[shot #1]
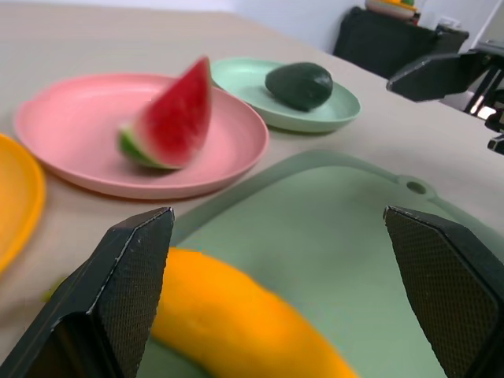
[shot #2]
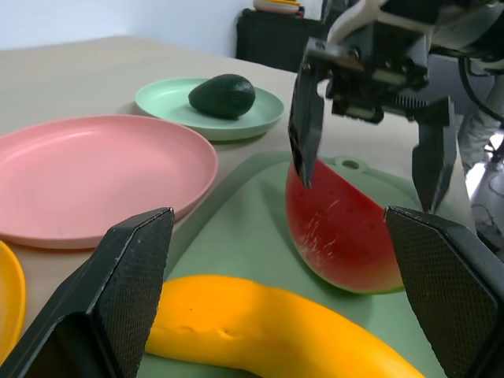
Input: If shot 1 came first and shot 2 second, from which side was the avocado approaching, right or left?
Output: right
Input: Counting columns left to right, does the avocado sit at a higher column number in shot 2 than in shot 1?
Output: no
